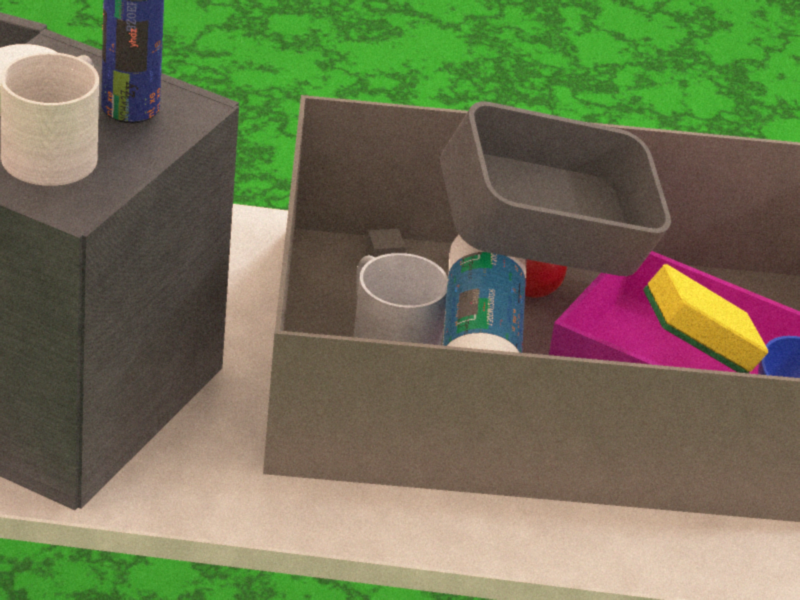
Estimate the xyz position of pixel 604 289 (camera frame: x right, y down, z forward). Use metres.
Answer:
(0.210, -0.011, 2.462)

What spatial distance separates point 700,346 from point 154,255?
52.1 cm

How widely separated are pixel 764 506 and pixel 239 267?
61.5 cm

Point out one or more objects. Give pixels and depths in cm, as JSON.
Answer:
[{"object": "mug", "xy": [400, 299], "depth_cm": 241.7}]

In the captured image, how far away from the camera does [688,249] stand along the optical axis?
8.448 feet

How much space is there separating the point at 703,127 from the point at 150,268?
80.22 inches

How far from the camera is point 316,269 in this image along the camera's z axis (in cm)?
251.8

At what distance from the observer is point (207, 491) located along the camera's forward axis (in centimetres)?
223.4

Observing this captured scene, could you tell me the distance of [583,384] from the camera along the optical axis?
218.3cm

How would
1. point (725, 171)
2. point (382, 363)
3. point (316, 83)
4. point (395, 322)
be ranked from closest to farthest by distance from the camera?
point (382, 363), point (395, 322), point (725, 171), point (316, 83)

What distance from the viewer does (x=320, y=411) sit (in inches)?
87.06

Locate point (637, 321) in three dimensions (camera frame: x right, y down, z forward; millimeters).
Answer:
(248, 22, 2495)

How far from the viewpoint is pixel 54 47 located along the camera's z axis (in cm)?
224.1

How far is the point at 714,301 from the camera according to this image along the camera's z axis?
2.284 metres

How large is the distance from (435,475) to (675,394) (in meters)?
0.242

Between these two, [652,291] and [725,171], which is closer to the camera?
[652,291]

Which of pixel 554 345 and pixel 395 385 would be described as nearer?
pixel 395 385

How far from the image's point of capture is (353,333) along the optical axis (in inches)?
95.99
